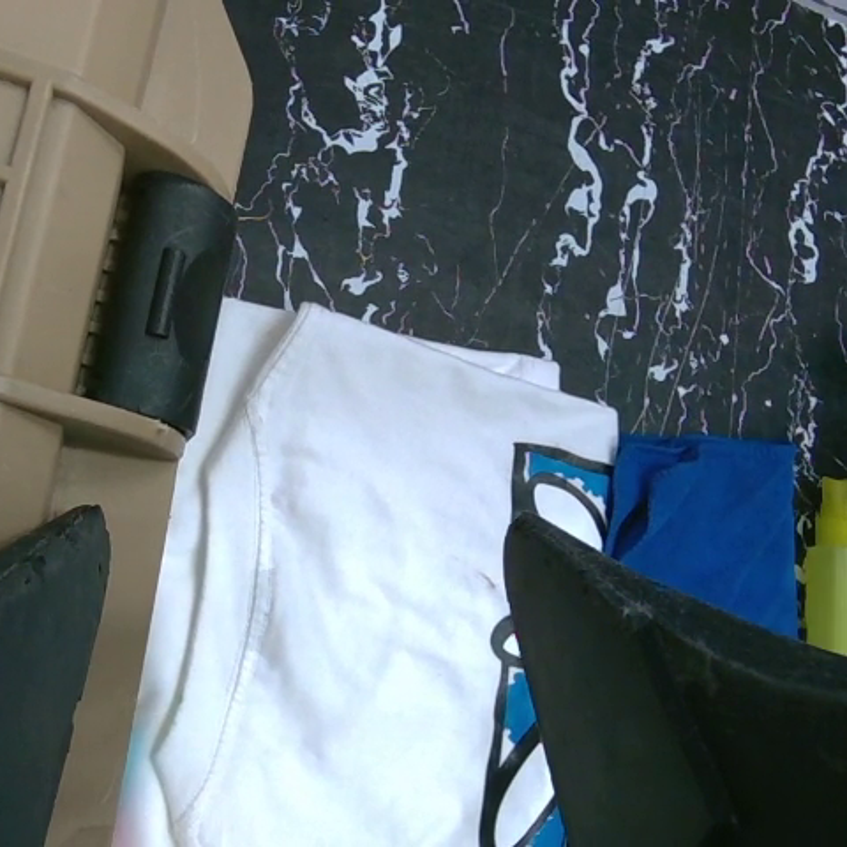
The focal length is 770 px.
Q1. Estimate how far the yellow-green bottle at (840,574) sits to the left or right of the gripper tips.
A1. The horizontal offset in the image from the tool tip to the yellow-green bottle at (840,574) is 0.298 m to the right.

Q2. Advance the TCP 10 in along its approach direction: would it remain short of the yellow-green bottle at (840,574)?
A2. no

